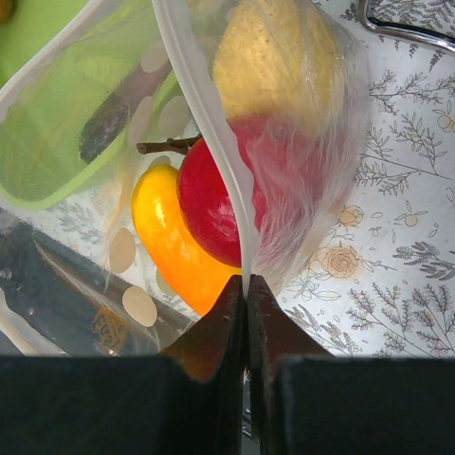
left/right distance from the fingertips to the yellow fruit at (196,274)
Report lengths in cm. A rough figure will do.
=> Maybe 3 centimeters to the left.
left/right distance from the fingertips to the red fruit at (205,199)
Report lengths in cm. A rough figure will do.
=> Maybe 2 centimeters to the left.
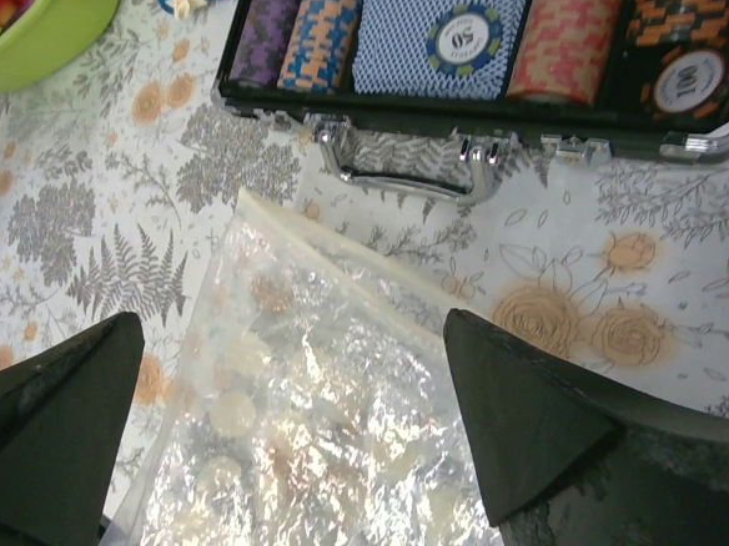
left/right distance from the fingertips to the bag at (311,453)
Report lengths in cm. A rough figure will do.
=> Maybe 1 centimeter to the right.
